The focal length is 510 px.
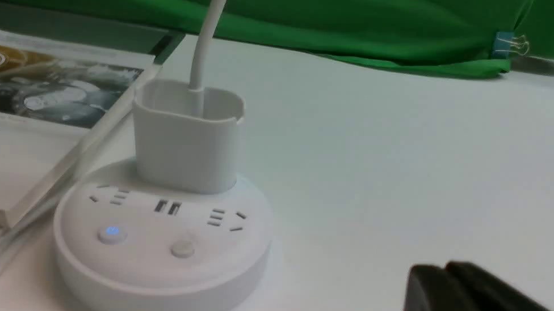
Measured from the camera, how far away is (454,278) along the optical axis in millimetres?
100

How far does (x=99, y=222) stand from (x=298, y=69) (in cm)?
36.7

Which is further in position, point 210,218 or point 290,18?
point 290,18

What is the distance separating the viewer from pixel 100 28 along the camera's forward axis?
627mm

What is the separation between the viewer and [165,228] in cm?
30.5

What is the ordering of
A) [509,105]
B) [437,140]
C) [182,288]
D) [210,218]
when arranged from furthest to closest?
[509,105], [437,140], [210,218], [182,288]

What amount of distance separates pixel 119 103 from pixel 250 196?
0.15 m

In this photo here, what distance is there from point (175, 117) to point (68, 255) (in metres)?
0.10

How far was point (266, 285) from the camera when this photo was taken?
323mm

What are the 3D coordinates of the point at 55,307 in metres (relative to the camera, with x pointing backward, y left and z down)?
(-0.285, 0.125, 0.086)

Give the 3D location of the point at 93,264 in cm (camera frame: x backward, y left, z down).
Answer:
(-27.8, 10.1, 6.0)

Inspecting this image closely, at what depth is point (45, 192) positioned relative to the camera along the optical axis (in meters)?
0.32

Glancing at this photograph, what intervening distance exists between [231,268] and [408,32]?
18.04 inches

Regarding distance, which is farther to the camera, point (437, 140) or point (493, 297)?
point (437, 140)

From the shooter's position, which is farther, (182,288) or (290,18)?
(290,18)

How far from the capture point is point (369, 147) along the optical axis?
48.3 centimetres

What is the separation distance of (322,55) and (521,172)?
0.28m

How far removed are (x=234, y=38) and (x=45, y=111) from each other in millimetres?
324

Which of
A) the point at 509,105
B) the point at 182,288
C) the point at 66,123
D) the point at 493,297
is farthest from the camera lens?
the point at 509,105

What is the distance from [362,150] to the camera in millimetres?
476

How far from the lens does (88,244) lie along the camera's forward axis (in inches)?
11.30

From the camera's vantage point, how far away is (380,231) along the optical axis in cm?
38.3

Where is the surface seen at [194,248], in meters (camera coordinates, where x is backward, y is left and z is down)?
(-0.295, 0.048, 0.054)
